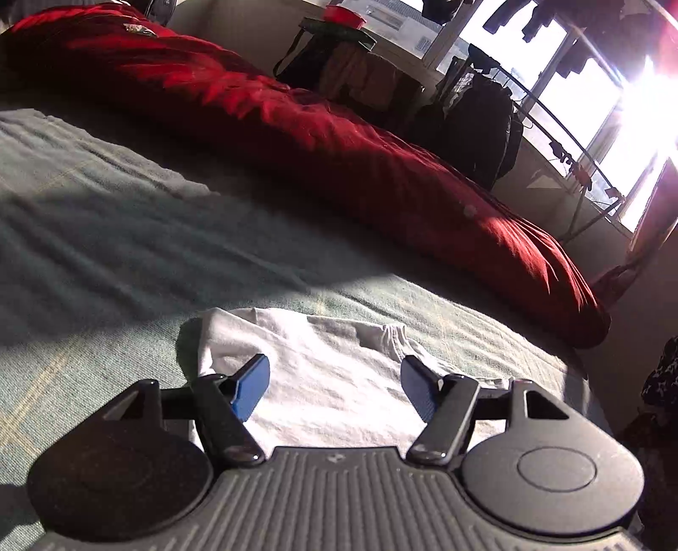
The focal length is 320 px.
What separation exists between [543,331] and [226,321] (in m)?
0.658

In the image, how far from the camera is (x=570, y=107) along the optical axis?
1751 millimetres

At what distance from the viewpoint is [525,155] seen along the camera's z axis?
2.001 m

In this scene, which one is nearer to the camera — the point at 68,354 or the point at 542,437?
the point at 542,437

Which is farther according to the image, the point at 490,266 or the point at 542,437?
the point at 490,266

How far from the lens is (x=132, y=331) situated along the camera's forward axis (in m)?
0.176

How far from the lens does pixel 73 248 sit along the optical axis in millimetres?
187

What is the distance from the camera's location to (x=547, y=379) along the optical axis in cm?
43.0

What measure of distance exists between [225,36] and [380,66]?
3.895 ft

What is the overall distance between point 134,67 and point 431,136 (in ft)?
5.061

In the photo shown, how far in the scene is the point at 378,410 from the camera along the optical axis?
224mm

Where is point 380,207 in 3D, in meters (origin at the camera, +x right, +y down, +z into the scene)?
(0.068, -0.120, 0.469)

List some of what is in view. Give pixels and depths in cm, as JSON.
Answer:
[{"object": "red duvet", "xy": [339, 140], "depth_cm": 45.5}, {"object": "collar", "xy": [393, 334], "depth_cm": 29.3}, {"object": "white T-shirt", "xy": [339, 373], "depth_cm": 23.5}]

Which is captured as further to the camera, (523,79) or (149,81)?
(523,79)

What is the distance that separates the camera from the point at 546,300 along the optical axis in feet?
1.875

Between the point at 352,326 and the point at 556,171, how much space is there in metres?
2.717

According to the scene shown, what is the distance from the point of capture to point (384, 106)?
1.380 m

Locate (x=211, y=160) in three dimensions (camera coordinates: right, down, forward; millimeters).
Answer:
(-182, -182, 410)
